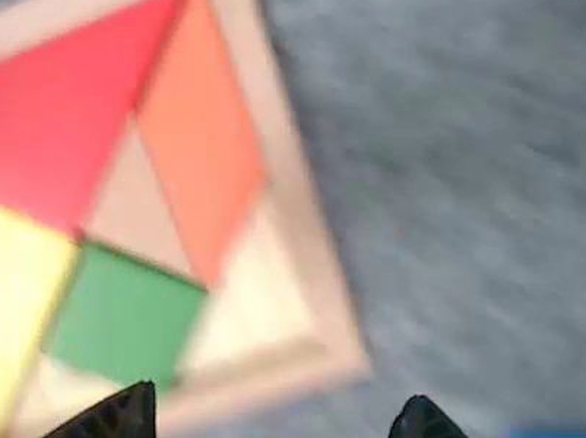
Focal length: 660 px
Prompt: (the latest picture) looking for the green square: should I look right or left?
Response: Left.

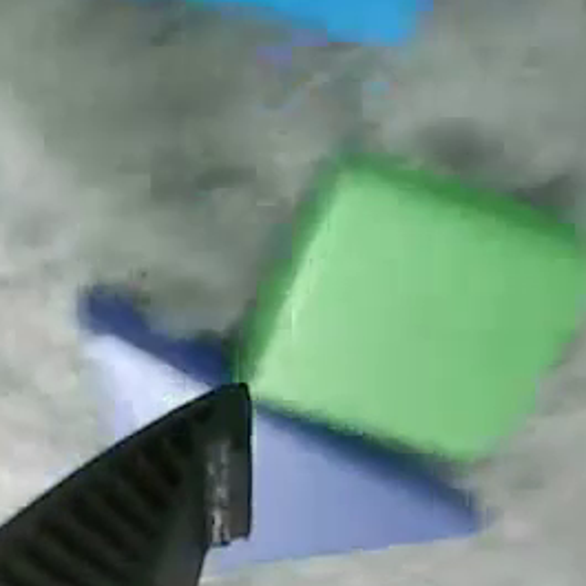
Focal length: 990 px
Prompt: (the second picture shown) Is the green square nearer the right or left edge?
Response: Right.

